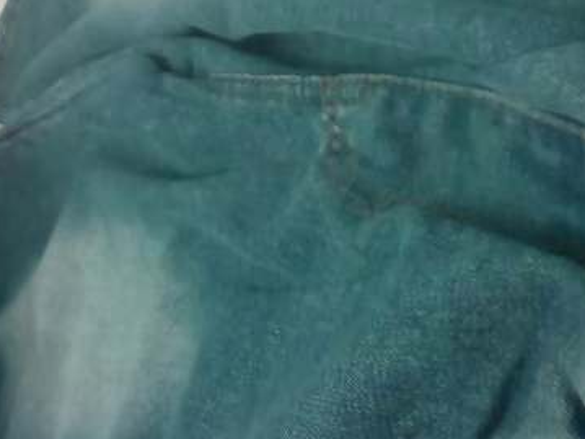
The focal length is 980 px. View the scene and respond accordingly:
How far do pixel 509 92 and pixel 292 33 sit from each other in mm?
103

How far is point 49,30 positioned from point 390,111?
0.938 ft

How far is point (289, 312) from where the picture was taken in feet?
1.03

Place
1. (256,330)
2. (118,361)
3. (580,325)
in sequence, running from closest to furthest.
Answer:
(580,325), (256,330), (118,361)

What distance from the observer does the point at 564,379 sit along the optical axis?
9.01 inches

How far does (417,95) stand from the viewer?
0.29 m

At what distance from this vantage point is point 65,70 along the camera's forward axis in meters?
0.46

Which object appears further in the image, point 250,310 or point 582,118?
point 250,310

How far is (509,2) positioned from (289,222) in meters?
0.10

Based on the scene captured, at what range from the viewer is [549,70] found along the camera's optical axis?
0.803ft

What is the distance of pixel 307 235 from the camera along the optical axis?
314mm

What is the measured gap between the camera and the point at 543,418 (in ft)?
0.76

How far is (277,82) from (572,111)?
0.12 meters

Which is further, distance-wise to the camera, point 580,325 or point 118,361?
point 118,361

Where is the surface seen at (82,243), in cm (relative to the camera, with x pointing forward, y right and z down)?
(43.8, -9.1, 1.1)

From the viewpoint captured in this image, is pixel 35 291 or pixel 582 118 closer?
pixel 582 118

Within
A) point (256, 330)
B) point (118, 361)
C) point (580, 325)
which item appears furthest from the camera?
point (118, 361)

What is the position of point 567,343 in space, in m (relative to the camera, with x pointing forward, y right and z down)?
(0.230, 0.065, 0.029)

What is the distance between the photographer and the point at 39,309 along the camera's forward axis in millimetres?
461

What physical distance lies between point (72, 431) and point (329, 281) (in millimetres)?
165

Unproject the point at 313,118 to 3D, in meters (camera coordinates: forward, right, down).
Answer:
(0.322, 0.007, -0.033)

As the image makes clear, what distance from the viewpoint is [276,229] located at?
0.33 meters

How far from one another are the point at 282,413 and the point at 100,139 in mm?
172
